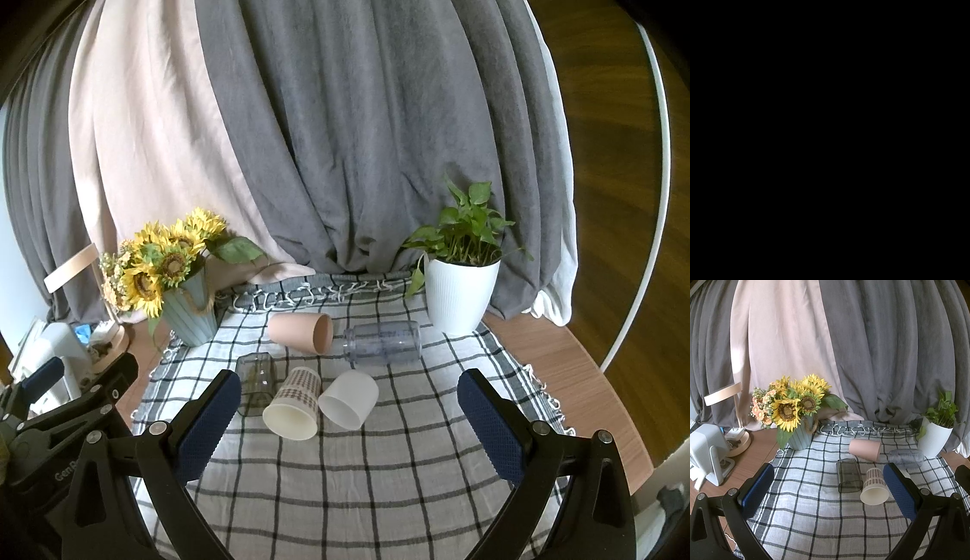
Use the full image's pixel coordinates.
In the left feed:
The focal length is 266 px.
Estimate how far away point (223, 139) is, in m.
0.47
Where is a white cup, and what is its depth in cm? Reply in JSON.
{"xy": [350, 398], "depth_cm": 30.9}
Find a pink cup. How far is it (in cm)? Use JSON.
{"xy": [301, 332], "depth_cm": 43.6}
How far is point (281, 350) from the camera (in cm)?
48.1
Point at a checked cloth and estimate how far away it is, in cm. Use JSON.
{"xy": [345, 474], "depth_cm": 27.4}
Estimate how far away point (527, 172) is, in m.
0.33
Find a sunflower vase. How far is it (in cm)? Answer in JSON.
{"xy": [190, 314], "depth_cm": 45.8}
